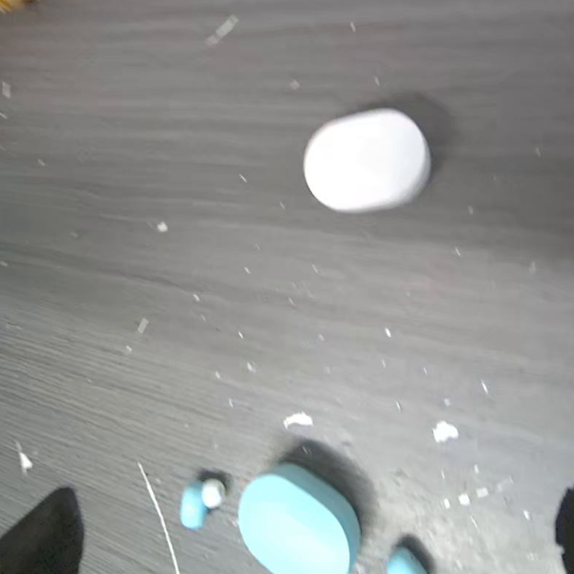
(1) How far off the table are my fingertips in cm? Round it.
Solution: around 15 centimeters
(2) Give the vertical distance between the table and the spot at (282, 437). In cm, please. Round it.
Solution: around 0 centimeters
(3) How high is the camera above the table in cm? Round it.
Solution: around 24 centimeters
